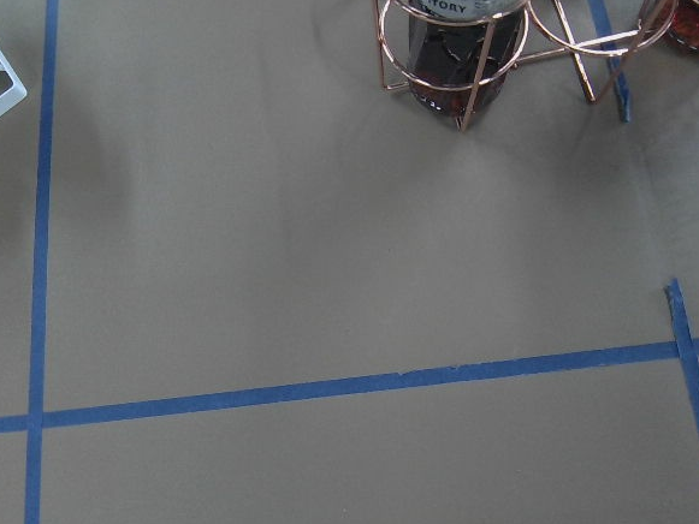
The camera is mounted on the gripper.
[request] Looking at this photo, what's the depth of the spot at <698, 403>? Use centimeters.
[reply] 31.7 cm
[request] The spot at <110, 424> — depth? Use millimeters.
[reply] 351 mm
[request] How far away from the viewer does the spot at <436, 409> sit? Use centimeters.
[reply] 33.2 cm
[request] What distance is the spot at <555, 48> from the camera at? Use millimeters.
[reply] 379 mm
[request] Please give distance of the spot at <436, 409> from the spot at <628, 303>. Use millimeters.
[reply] 132 mm
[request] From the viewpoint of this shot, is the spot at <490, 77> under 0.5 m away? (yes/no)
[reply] yes
